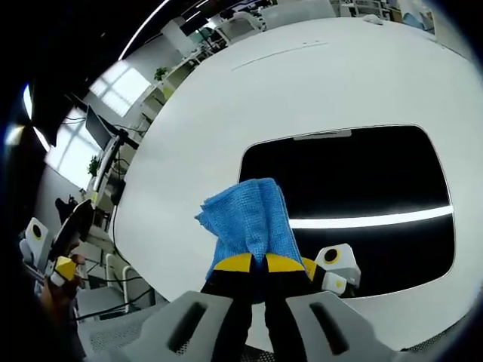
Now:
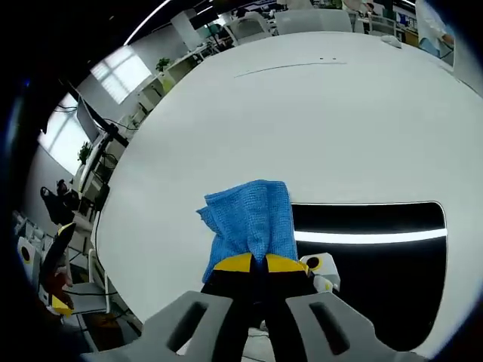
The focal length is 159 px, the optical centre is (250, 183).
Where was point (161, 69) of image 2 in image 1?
[159, 78]
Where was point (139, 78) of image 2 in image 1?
[139, 90]
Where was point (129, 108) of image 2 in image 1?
[133, 119]
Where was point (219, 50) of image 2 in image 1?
[213, 52]
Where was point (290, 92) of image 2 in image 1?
[278, 72]
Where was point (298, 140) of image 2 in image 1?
[287, 103]
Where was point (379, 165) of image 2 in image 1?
[358, 109]
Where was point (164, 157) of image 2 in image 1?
[175, 142]
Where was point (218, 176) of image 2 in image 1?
[224, 141]
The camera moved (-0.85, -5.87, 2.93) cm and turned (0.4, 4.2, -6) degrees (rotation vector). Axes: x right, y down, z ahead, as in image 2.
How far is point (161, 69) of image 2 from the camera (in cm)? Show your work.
In image 1: (159, 78)
Lens distortion: too large to triangulate
Estimated depth ~ 281.3 cm
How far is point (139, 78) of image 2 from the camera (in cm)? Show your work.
In image 1: (139, 90)
Lens distortion: too large to triangulate
Estimated depth ~ 317.3 cm
